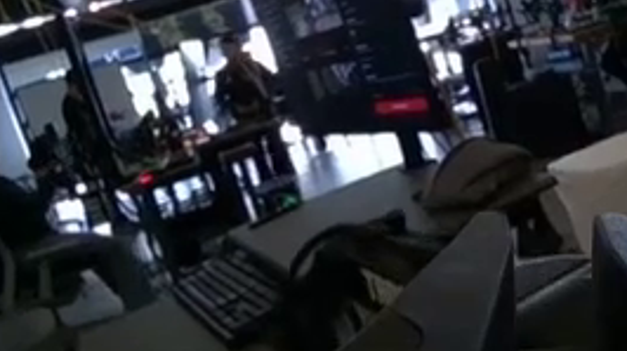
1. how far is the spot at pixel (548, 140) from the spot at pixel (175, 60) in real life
Approximately 2.29 meters
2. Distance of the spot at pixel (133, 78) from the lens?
Approximately 4.94 meters
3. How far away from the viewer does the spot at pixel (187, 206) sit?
Approximately 4.10 meters
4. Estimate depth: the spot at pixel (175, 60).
Approximately 4.90 meters
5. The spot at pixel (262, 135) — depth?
Approximately 3.78 meters
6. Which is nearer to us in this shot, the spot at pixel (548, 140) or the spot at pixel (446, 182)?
The spot at pixel (446, 182)
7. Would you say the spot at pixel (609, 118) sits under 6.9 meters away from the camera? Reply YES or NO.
YES
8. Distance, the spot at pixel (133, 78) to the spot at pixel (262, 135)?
Approximately 1.48 meters
